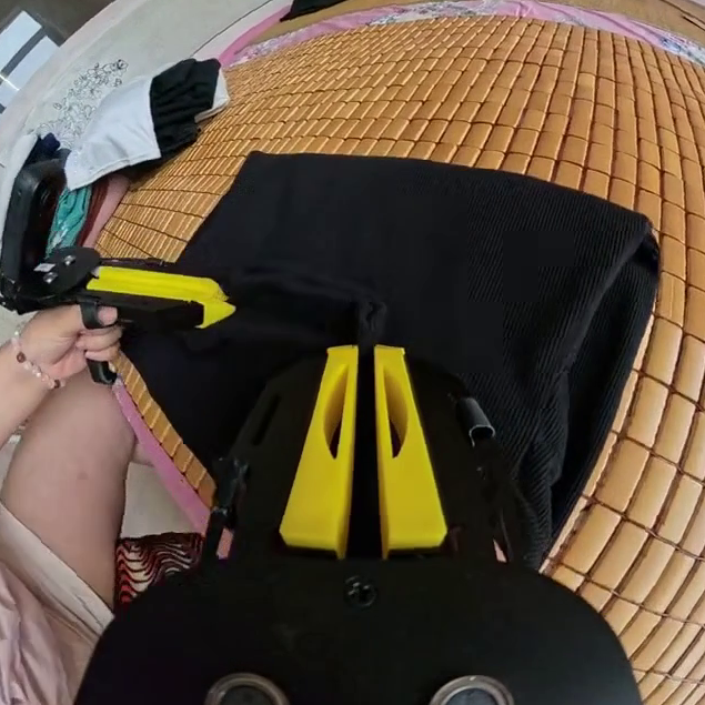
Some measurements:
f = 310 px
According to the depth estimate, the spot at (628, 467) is 12 centimeters from the camera.
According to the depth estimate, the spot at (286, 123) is 37 centimeters from the camera.
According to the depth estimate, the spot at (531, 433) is 13 centimeters from the camera.
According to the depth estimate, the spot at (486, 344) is 15 centimeters from the camera.
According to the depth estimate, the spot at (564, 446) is 13 centimeters from the camera.
